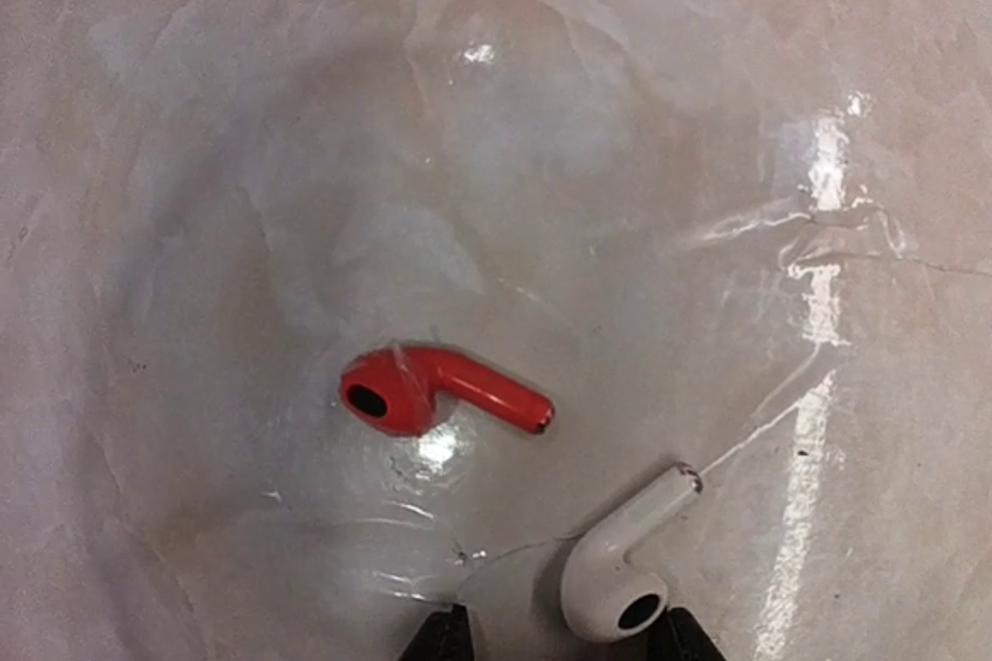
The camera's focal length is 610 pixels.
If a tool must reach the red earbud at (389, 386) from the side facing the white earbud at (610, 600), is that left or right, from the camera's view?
Right.
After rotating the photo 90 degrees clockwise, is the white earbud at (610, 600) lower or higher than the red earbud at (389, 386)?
Lower.
